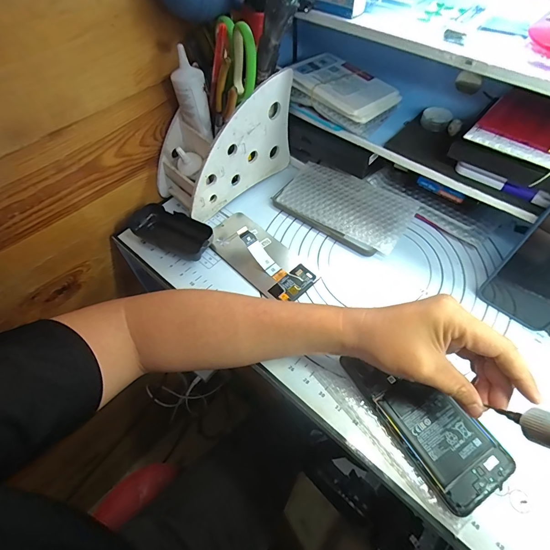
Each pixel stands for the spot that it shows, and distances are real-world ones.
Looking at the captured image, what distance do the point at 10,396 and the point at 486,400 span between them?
34.9 cm

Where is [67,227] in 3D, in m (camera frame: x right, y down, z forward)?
(-0.247, -0.057, 0.403)

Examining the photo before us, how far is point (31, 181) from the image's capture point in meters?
0.348

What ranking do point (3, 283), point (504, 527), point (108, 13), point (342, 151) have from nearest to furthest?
point (504, 527) → point (108, 13) → point (3, 283) → point (342, 151)

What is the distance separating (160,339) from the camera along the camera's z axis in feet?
1.044

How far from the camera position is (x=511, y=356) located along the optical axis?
0.792ft

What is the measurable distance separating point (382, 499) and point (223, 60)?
78.7cm

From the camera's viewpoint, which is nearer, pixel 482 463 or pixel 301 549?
pixel 482 463

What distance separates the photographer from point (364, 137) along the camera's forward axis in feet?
1.381

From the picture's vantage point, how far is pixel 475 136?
13.09 inches

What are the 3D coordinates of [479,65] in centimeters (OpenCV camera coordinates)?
(17.5, -17.9, 29.0)

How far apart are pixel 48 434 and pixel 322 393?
0.233 metres

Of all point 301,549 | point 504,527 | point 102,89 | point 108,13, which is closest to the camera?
point 504,527

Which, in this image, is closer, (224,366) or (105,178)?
(224,366)

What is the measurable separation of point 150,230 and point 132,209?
3.8 centimetres

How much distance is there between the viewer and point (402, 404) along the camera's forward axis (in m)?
0.319

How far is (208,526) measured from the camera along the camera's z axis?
492mm

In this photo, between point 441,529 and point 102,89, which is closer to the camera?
point 441,529

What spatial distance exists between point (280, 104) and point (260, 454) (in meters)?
0.557

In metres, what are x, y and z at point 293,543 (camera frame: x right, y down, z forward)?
(0.045, 0.659, 0.832)

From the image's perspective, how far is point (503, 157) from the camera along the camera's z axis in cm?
33.3

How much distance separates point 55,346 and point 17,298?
199mm

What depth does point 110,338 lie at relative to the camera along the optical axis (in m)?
0.306
